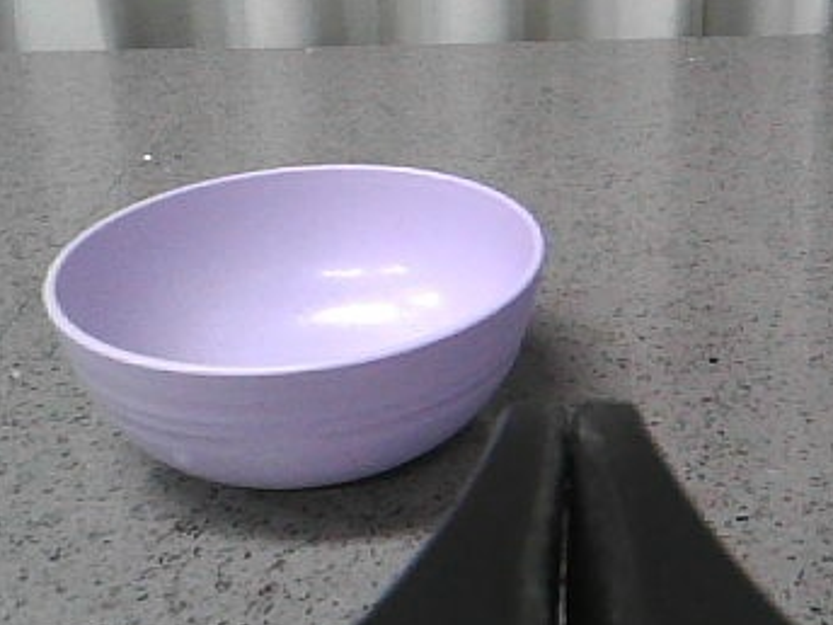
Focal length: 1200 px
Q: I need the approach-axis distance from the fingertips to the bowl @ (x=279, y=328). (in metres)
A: Approx. 0.236 metres.
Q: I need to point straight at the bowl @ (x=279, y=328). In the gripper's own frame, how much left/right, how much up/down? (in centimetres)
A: Go 9.0 centimetres to the left and 10.5 centimetres down.
